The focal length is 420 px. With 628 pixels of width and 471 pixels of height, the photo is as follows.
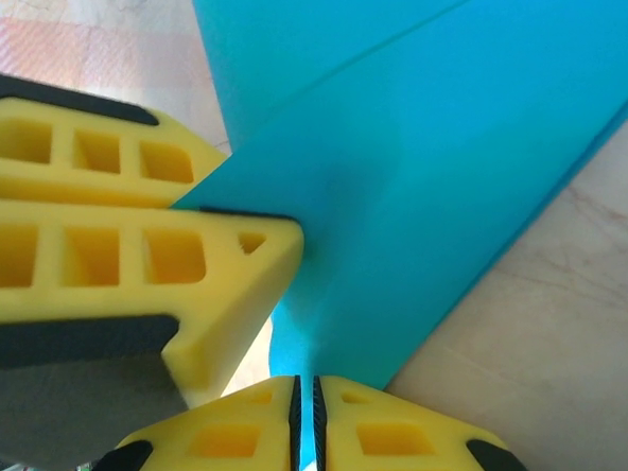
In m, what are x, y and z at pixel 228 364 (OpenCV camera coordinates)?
(-0.015, 0.023, 0.074)

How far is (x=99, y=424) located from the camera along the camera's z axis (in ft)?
0.214

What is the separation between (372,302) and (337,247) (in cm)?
1.2

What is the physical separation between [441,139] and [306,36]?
0.118ft

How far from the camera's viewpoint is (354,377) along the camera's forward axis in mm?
86

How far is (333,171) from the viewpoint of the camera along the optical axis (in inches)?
3.04

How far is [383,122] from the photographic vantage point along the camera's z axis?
0.070 m

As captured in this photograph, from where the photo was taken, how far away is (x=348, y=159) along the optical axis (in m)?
0.075

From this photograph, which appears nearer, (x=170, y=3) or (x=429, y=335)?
(x=429, y=335)

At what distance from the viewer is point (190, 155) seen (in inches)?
3.28

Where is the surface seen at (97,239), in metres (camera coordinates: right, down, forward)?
(-0.033, 0.001, 0.062)

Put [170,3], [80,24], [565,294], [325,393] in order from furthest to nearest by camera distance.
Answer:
[80,24], [170,3], [325,393], [565,294]

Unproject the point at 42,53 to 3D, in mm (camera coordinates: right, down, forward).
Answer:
(-139, -94, 208)

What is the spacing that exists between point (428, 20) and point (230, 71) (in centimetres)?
4.9

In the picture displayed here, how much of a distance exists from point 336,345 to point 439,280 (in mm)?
28

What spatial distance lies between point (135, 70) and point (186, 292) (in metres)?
0.107

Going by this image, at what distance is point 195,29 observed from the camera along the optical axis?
107 millimetres

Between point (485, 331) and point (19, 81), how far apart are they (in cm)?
9.3

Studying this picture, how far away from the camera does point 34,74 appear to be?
22.9 cm

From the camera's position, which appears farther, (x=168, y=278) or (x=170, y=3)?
(x=170, y=3)

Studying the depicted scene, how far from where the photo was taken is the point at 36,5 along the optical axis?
19.9 centimetres

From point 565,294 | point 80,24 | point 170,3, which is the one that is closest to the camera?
point 565,294
